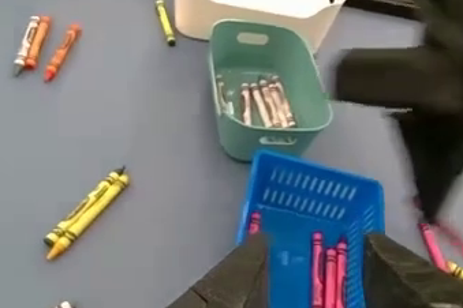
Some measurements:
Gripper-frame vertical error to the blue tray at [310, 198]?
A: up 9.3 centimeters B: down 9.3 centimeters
B
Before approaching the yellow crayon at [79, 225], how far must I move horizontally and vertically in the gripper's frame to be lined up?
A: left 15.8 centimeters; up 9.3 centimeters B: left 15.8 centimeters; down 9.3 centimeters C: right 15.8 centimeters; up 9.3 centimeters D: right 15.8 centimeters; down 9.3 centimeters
B
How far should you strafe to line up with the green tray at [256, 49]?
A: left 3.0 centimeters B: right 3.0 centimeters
A
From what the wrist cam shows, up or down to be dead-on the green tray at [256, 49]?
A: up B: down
A
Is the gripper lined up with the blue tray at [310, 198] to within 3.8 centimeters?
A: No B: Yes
A
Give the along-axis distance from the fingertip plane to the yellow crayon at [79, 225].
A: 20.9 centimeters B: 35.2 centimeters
A
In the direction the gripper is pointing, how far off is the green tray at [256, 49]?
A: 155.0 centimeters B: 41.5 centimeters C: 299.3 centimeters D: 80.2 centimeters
B
